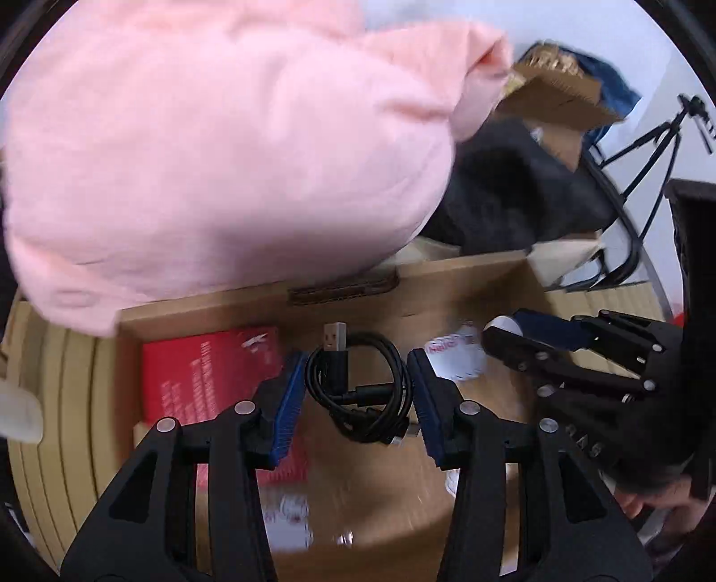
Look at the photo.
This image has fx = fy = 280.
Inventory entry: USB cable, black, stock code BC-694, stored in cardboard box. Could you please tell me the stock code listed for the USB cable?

The stock code listed for the USB cable is BC-694.

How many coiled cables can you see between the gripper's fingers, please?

Just one

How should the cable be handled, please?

Gently, keeping it coiled without sharp bends

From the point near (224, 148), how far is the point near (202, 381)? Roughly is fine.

Somewhere around 134 mm.

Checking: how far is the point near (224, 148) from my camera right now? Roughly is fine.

91 mm from the camera.

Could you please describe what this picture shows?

A black gripper with blue-lined fingers is at a coiled black cable above an open cardboard box, with a large pink cloth item behind it and a slatted surface underneath.

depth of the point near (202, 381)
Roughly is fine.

Depth: 146 mm.

